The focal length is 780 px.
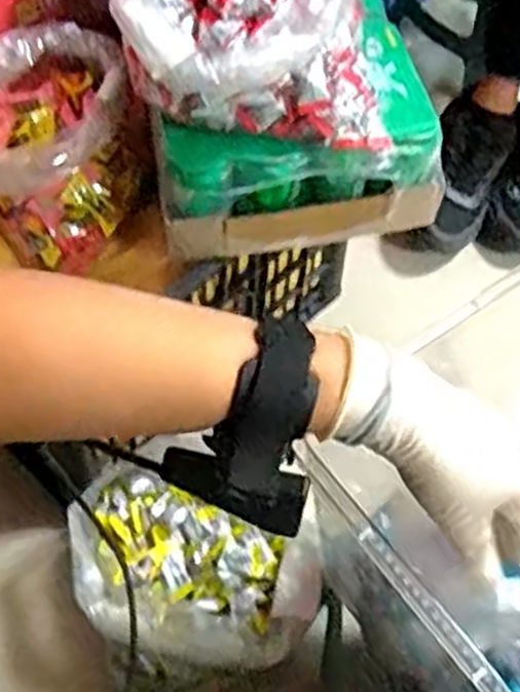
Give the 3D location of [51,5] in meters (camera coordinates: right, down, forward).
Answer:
(-0.227, -0.371, 0.835)

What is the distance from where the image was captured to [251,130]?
666 millimetres

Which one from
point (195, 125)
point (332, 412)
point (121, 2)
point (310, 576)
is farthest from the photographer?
point (310, 576)

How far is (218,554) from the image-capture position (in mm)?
762

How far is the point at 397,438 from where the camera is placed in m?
0.359

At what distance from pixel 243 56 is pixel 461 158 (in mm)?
591

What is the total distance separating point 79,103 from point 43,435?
53.4 centimetres

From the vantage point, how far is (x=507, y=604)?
1.322 ft

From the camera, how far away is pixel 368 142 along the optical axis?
668 millimetres

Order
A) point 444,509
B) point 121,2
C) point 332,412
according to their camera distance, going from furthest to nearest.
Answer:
1. point 121,2
2. point 444,509
3. point 332,412

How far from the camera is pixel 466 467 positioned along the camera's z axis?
14.52 inches

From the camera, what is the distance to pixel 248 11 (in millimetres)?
612

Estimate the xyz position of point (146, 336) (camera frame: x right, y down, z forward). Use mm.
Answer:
(-49, -5, 341)

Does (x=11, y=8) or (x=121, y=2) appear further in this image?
(x=11, y=8)

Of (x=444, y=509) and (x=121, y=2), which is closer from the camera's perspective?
(x=444, y=509)

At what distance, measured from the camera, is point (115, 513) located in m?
0.792

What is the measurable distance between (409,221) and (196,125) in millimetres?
230

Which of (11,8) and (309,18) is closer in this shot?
(309,18)

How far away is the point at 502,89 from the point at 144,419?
2.806 ft

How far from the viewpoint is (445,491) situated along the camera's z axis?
14.82 inches

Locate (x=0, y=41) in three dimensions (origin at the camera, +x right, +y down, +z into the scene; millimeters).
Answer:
(-265, -312, 788)

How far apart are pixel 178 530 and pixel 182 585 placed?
5.3cm

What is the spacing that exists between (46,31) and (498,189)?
2.078ft
